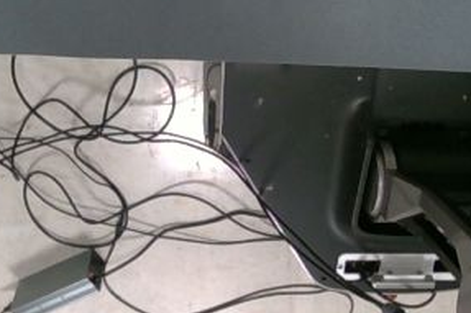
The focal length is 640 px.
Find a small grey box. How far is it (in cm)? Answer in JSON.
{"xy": [69, 281], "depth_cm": 138.0}
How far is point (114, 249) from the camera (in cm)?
144.7
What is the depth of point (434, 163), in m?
0.890
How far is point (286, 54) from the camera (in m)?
0.245
